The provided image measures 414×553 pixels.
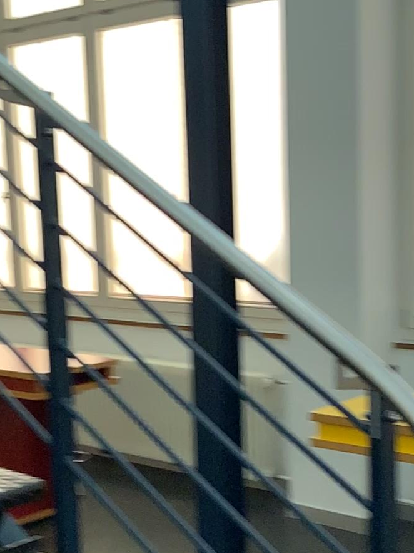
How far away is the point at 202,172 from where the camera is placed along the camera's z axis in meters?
4.15

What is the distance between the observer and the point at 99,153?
1965mm

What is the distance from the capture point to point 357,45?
4.60m

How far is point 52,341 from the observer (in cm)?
224

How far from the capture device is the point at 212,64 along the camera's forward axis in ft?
13.6

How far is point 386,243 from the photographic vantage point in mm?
4820

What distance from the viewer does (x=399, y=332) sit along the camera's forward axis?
4.86 metres

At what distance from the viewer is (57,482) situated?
7.56ft
